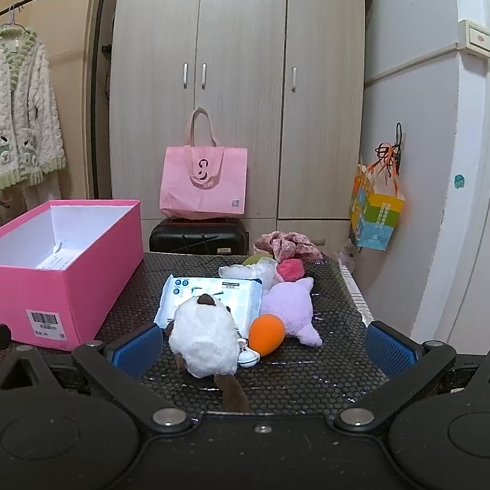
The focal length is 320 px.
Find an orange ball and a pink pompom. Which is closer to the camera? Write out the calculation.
Orange ball: pixel (268, 330), depth ≈ 34.8 cm
Pink pompom: pixel (292, 268), depth ≈ 48.6 cm
Comparison: 34.8 < 48.6
Closer to the camera: orange ball
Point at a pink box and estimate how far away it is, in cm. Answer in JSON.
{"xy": [48, 274], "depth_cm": 27.5}
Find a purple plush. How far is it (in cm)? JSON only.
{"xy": [289, 301], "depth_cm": 39.4}
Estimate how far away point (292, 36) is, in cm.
106.5
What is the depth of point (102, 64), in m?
1.196
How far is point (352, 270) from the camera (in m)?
1.386
